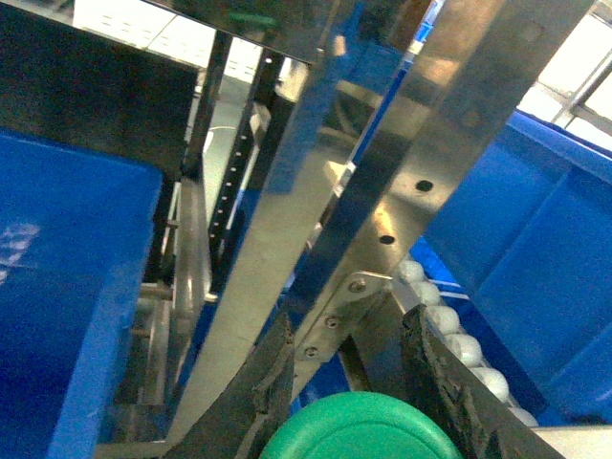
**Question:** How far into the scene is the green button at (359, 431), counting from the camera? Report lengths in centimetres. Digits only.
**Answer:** 6.6

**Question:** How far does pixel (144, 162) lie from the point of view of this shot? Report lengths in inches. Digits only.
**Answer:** 16.9

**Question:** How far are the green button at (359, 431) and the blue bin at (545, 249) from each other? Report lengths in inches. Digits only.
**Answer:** 12.5

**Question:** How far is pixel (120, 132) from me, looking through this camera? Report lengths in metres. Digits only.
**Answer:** 0.405

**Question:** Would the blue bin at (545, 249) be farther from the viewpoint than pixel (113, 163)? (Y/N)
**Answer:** N

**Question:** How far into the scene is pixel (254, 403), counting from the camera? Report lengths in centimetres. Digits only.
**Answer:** 6.6

